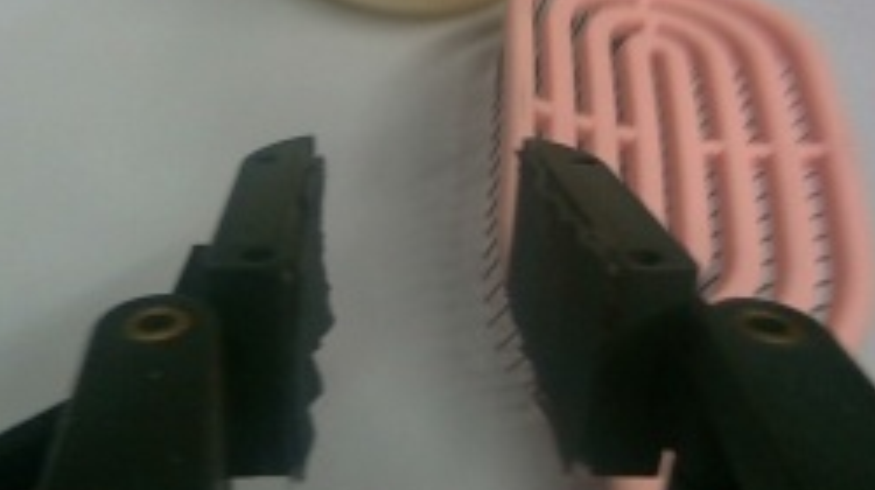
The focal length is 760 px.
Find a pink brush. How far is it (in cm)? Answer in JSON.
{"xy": [663, 75], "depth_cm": 16.4}
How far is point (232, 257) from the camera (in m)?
0.080
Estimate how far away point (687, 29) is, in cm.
16.9
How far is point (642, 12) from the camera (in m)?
0.171
